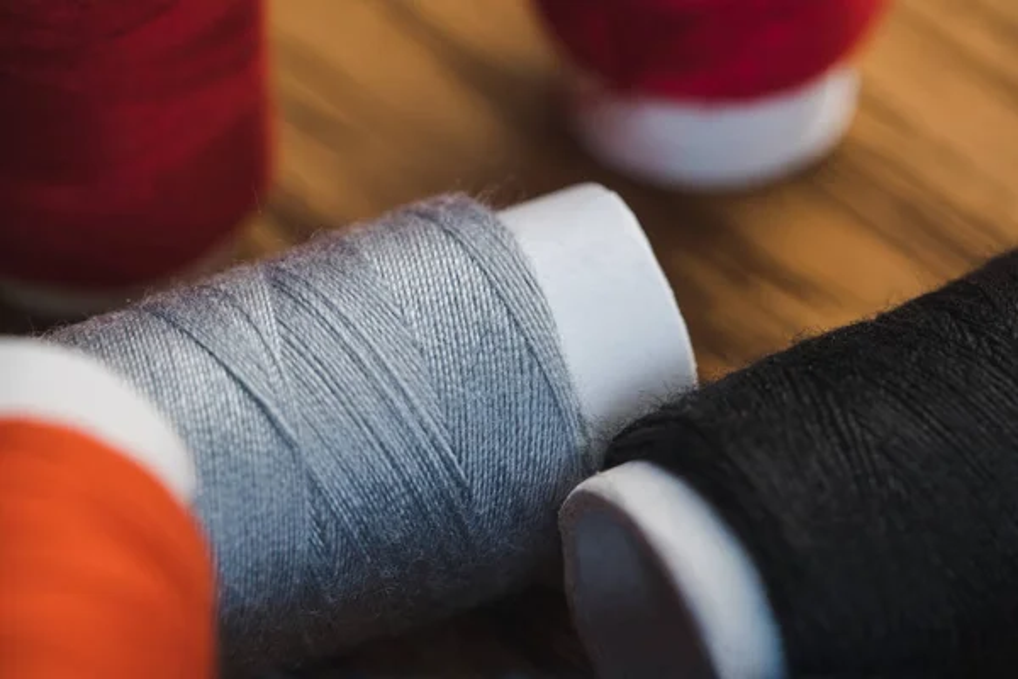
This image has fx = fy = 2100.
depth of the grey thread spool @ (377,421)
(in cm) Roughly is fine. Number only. 15
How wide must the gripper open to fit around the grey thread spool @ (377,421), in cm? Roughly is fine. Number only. 3
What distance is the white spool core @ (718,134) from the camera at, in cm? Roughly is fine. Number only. 18
